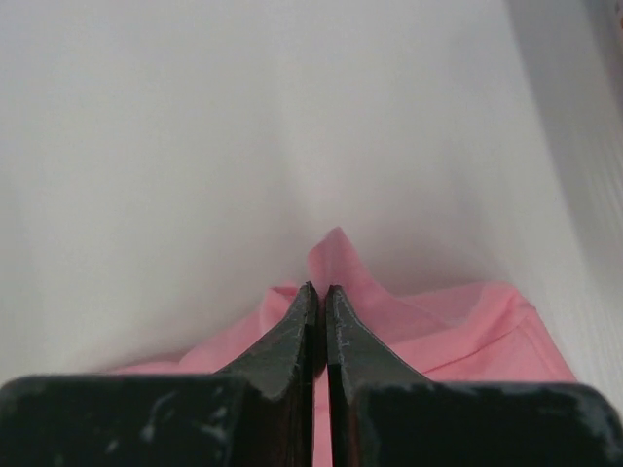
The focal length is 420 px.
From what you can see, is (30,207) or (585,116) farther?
(30,207)

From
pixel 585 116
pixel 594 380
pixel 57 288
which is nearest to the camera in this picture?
pixel 594 380

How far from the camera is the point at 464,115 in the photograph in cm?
27.4

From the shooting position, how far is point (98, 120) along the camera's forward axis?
31.7cm

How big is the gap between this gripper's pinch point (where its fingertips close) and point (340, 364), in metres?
0.07

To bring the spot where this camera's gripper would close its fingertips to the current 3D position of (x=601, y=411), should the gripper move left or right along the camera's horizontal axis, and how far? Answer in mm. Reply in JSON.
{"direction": "right", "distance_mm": 18}

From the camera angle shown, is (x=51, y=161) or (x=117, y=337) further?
(x=51, y=161)

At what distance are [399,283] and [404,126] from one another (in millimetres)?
105

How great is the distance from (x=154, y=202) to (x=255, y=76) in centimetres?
11.4

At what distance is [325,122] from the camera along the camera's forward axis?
11.37 inches

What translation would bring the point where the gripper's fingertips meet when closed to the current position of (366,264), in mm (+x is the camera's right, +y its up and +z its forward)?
(31, 2, 119)

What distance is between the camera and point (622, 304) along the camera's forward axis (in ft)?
0.78

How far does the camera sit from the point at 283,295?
0.26m

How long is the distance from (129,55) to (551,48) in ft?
0.99

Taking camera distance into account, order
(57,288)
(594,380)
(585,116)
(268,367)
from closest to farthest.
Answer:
(268,367) < (594,380) < (585,116) < (57,288)

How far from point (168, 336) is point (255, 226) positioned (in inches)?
3.61

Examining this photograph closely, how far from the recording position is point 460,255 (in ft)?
0.85

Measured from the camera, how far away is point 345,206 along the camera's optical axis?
27.6 centimetres

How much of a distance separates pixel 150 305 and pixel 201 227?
0.06 meters

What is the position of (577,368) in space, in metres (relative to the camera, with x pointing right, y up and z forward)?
(0.157, -0.079, 0.237)

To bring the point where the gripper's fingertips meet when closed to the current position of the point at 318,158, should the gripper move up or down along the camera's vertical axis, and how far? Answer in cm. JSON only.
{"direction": "up", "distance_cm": 7.2}

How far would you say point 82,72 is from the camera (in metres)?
0.33

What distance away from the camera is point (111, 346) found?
286 millimetres

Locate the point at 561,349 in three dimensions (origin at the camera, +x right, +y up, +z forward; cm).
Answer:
(14.9, -6.9, 24.0)

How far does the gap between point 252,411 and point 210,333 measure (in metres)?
0.25

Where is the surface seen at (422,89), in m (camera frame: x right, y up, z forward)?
(0.076, 0.098, 0.282)

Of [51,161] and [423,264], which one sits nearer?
[423,264]
